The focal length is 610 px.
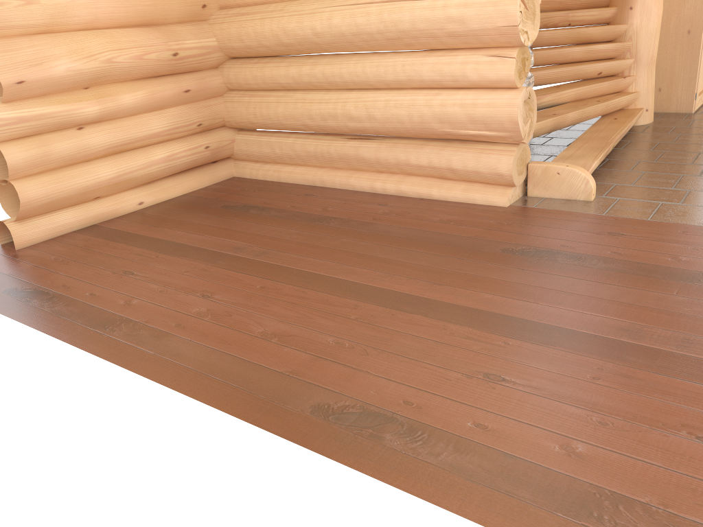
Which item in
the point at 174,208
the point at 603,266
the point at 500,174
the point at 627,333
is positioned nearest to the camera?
the point at 627,333

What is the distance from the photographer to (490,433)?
230cm

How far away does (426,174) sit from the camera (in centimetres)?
516

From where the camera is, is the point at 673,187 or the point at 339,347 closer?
the point at 339,347

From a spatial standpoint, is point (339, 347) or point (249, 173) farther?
point (249, 173)

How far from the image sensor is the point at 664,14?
23.8ft

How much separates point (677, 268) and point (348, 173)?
2980 millimetres

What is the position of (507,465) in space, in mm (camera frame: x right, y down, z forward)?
(547, 708, 2131)

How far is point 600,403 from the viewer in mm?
2401

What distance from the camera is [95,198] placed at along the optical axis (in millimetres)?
5315

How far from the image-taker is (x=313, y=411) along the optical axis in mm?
2520

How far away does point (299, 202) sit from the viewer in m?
5.37

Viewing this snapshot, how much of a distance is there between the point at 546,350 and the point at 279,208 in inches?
119

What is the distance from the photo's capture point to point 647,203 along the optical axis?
179 inches

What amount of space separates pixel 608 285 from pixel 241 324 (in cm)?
202

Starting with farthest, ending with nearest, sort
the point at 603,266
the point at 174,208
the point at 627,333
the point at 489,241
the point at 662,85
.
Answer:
the point at 662,85 > the point at 174,208 > the point at 489,241 > the point at 603,266 > the point at 627,333

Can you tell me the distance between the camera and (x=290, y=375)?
9.16 feet

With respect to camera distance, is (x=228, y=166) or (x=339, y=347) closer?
(x=339, y=347)

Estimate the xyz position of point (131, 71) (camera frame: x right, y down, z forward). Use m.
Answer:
(-1.91, -1.67, 5.29)

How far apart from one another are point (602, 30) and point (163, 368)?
6146mm

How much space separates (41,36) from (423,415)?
4261mm

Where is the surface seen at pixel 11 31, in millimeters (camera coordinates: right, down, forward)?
(-2548, -1735, 4560)

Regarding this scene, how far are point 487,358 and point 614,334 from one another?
64 centimetres
